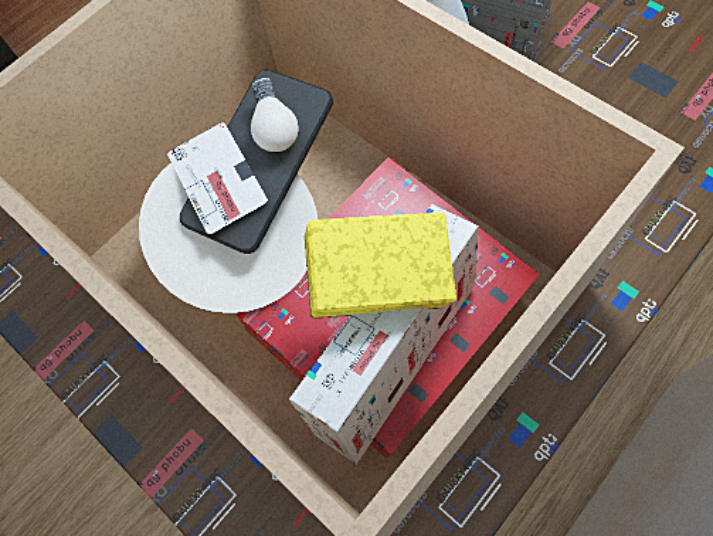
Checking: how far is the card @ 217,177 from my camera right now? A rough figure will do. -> ~51cm
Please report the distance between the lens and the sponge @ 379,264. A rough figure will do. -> ~39cm
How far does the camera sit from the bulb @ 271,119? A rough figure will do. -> ~48cm
